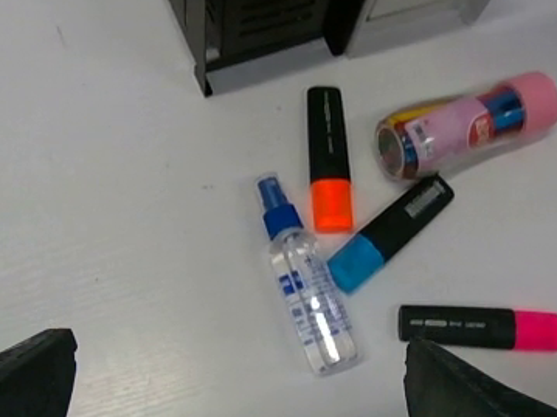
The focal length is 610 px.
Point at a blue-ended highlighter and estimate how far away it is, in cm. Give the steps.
Position in the image: (413, 211)
Opposite edges: (376, 218), (403, 247)
Apparent span = √((403 - 376)² + (247 - 218)²) = 40 px
True span ≈ 2.6 cm
Depth = focal length × true span / apparent span = 610 × 2.6 / 40 = 39.6 cm
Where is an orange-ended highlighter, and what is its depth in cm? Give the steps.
Position in the image: (328, 127)
Opposite edges: (309, 161), (347, 158)
Apparent span = √((347 - 309)² + (161 - 158)²) = 38 px
True span ≈ 2.6 cm
Depth = focal length × true span / apparent span = 610 × 2.6 / 38 = 41.7 cm
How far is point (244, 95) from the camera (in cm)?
42.5
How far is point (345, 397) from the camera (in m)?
0.383
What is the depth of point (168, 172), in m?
0.406
